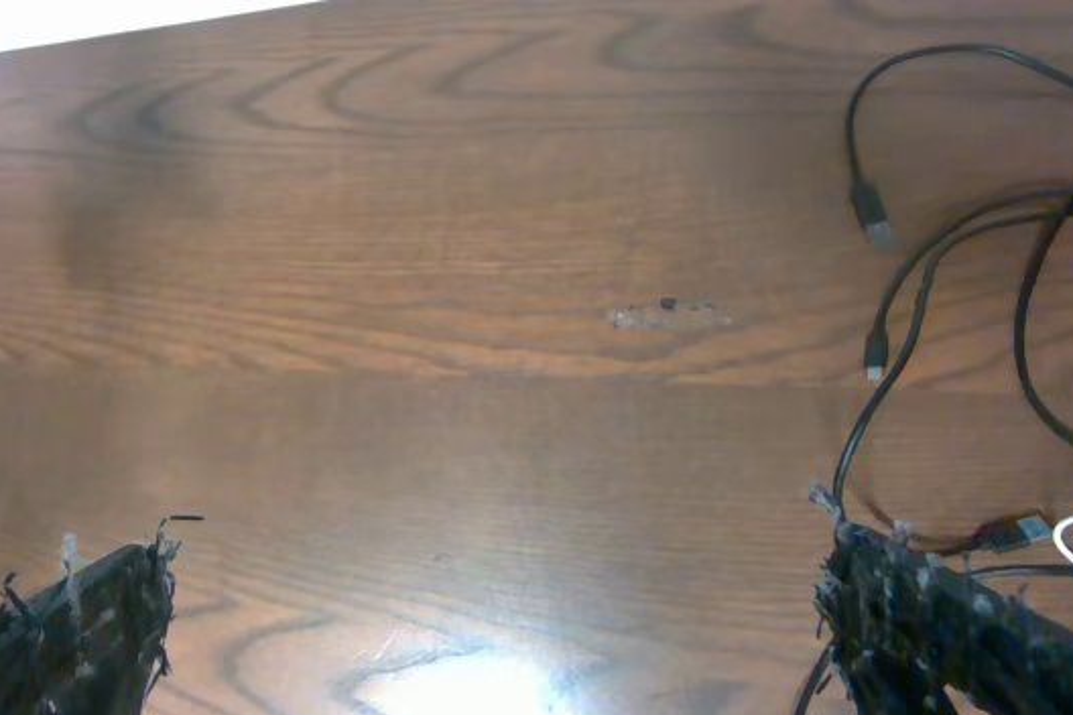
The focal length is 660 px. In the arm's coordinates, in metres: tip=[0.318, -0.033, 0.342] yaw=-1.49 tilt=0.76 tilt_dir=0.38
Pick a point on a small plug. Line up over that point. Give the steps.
Small plug: at (864, 196)
Where the gripper would land: (627, 569)
Gap right in the image: about 0.166 m
Gap up in the image: about 0.235 m
Image right, in the arm's axes = (cos(yaw), sin(yaw)) = (cos(-1.49), sin(-1.49)) = (0.081, -0.997)
Image up, in the arm's axes = (-sin(yaw), cos(yaw)) = (0.997, 0.081)
Move = gap right * image right + gap up * image up = 0.166 * (0.081, -0.997) + 0.235 * (0.997, 0.081) = (0.248, -0.146) m
Target = tip + move = (0.318, -0.033) + (0.248, -0.146) = (0.566, -0.179) m
Length of the move = sqrt(0.248^2 + (-0.146)^2) = 0.288 m
Lined up before moving (within 0.02 m)? 0.288 >= 0.02, so no
